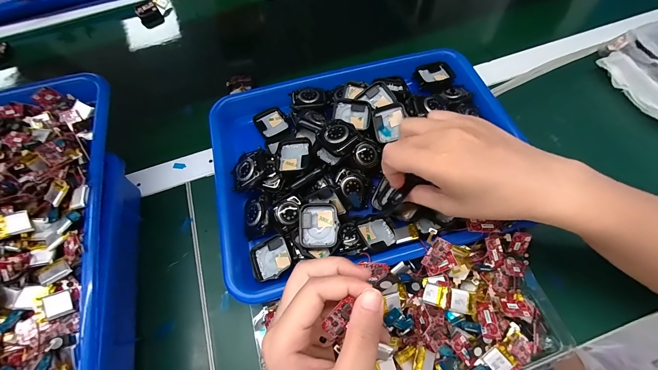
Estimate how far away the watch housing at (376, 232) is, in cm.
27.5
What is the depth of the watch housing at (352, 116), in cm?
32.0
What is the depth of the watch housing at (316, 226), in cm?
27.1
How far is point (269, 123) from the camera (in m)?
0.34
